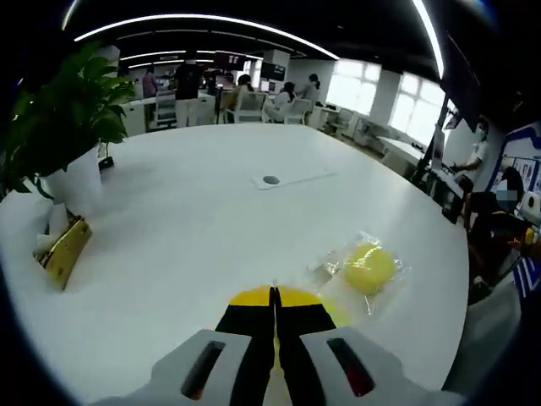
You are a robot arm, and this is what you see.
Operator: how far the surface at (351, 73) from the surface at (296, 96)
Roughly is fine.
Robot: 3.1 m
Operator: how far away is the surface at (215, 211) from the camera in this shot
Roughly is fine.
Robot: 0.3 m
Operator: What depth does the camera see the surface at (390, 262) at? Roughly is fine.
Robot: 0.2 m
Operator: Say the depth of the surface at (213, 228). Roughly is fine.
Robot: 0.3 m
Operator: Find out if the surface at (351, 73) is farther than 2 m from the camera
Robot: Yep
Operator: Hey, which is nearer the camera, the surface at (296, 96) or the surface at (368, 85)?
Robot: The surface at (296, 96)
